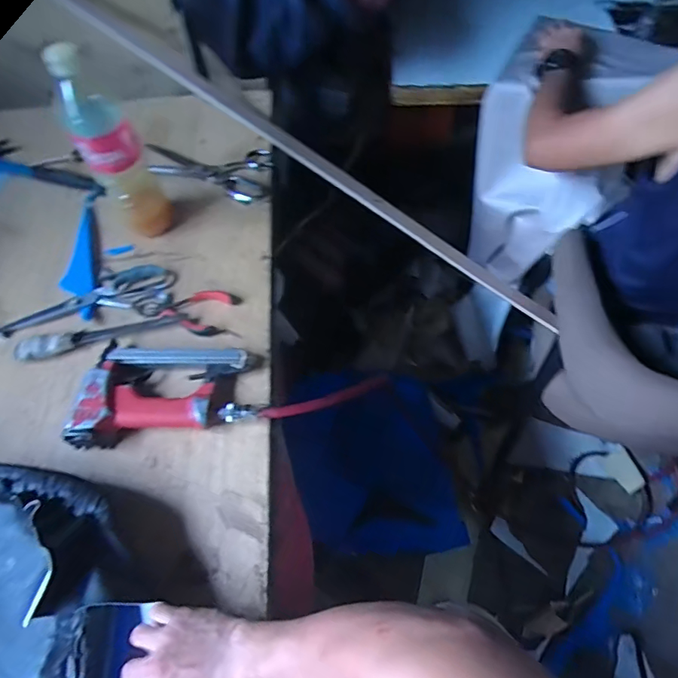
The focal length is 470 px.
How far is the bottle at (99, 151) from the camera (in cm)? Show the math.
Endpoints: (42, 51), (169, 230)
Actual span: about 30.9 cm
Span in pixels = sqrt((169 - 42)^2 + (230 - 51)^2) = 219 px
Distance = focal length * actual span / span in pixels = 470 * 30.9 / 219 = 66.3 cm
